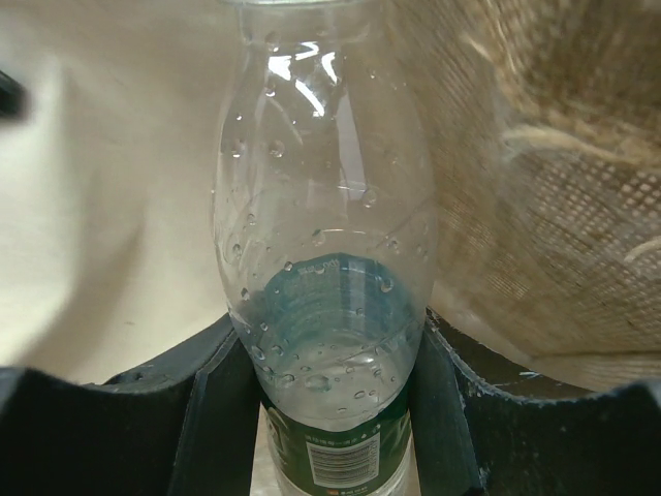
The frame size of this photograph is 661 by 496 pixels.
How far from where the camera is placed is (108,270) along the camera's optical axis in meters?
0.186

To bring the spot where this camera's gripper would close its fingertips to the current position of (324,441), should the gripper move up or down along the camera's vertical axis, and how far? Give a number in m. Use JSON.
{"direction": "down", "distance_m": 0.030}

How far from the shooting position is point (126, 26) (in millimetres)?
140

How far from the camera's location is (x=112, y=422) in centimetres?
4.5

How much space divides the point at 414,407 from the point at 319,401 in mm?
27

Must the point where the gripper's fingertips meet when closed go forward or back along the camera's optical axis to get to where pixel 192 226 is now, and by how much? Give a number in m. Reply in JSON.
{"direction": "forward", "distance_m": 0.045}

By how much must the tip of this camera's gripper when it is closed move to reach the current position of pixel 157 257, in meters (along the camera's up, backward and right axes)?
(0.016, -0.046, -0.086)

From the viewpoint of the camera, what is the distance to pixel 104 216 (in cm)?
17.5

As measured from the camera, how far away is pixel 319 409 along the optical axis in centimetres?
10.1

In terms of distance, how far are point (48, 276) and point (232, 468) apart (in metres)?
0.143

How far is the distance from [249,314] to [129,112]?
106 mm

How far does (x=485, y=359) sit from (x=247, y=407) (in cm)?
5.7

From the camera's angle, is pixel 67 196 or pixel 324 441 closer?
pixel 324 441

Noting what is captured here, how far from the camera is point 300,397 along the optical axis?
10.0 centimetres

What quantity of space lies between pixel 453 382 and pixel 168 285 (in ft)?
0.542

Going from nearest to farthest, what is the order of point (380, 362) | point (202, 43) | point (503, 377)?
point (503, 377) < point (380, 362) < point (202, 43)

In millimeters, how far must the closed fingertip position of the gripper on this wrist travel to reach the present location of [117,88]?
116

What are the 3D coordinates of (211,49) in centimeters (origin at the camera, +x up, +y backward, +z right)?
(7.7, -15.0, -4.8)

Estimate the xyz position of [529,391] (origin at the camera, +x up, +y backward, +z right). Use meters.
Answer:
(-0.022, -0.065, 0.031)

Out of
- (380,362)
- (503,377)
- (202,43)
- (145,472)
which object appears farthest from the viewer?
(202,43)

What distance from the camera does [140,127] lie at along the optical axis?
165mm

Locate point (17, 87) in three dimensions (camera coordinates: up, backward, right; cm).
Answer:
(5.9, -14.1, -11.3)

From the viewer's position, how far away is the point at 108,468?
4.5 cm

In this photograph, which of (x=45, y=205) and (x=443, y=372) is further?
(x=45, y=205)

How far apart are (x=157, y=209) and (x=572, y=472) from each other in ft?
0.611

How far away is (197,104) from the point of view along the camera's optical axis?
0.165 m

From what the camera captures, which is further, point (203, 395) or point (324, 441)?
point (324, 441)
